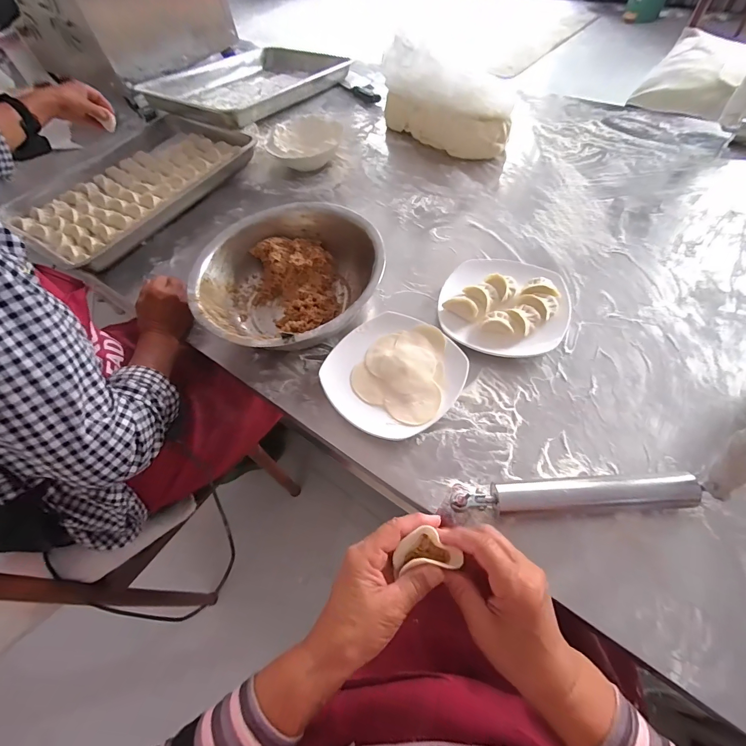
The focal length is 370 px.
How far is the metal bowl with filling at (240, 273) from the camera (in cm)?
56.3
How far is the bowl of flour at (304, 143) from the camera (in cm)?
80.7
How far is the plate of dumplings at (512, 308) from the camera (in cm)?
54.7
